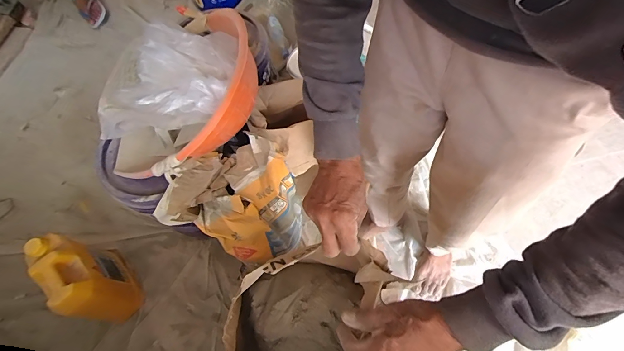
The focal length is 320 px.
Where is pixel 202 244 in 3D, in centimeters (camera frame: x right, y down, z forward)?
(-35.1, 22.3, 104.3)

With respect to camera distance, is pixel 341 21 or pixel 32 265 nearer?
pixel 341 21

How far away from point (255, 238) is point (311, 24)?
55.6 centimetres

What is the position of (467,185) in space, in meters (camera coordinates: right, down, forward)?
(0.226, 0.015, 0.472)

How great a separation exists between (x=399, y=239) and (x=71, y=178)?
118.5 cm

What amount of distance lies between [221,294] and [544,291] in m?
0.88

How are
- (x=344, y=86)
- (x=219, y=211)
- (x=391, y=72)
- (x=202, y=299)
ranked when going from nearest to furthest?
(x=344, y=86)
(x=391, y=72)
(x=219, y=211)
(x=202, y=299)

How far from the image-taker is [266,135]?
77.0cm

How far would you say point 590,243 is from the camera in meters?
0.26

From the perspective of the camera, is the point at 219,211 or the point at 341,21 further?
the point at 219,211

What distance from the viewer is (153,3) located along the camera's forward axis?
1.57 m

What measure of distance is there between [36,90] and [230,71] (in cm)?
117.4

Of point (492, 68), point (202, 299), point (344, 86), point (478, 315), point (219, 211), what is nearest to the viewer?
point (478, 315)

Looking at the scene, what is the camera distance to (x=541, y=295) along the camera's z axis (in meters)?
0.27

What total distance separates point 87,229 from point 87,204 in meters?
0.10

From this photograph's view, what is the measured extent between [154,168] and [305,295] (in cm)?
40.8

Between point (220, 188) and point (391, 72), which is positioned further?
point (220, 188)

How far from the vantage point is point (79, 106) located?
4.399 feet

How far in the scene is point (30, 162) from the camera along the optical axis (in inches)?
47.11

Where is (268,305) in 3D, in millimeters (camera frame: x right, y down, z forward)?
(-71, 214, 533)

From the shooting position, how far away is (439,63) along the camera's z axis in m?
0.37

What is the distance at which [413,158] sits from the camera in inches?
24.83

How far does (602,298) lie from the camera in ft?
0.82
